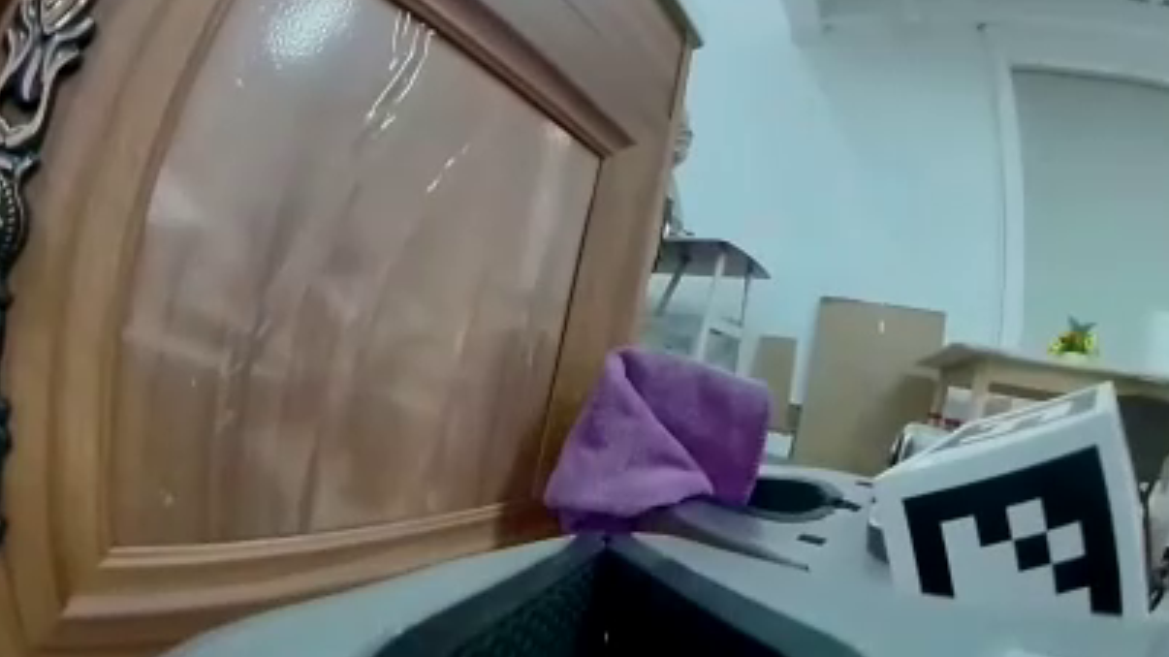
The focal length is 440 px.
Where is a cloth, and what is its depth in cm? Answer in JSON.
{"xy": [667, 431], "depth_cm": 19.0}
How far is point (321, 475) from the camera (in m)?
0.124
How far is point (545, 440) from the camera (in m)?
0.213
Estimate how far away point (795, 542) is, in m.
0.138
